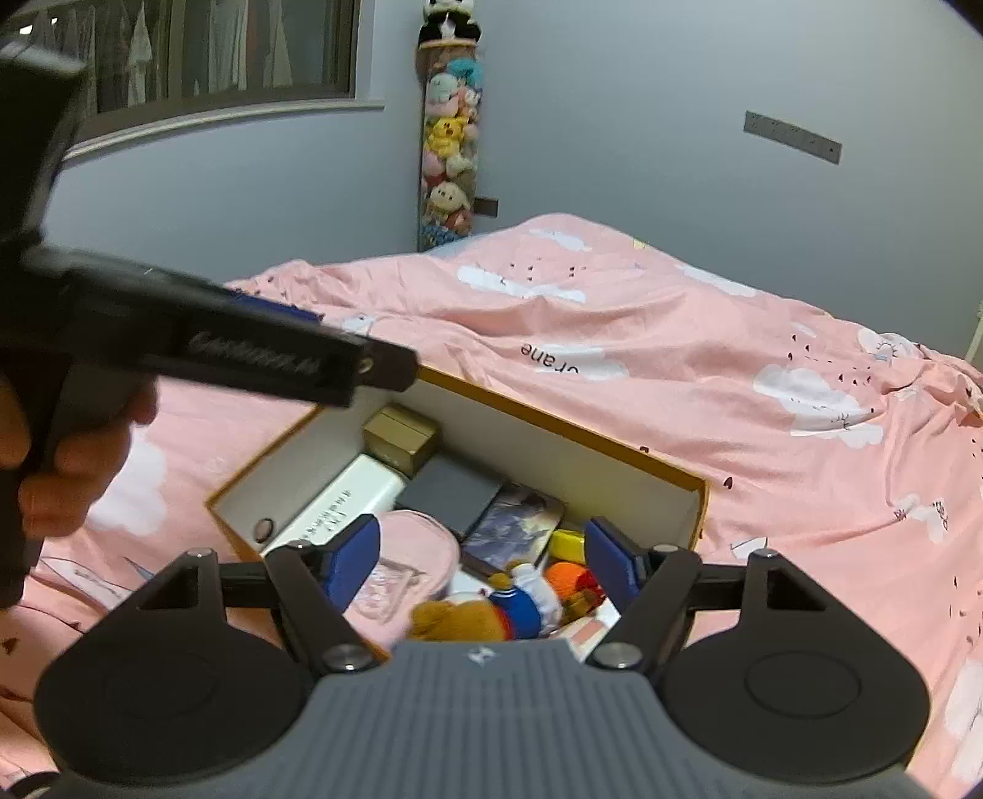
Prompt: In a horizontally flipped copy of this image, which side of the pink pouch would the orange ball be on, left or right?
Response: left

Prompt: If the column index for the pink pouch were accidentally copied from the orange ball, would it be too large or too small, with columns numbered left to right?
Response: too large

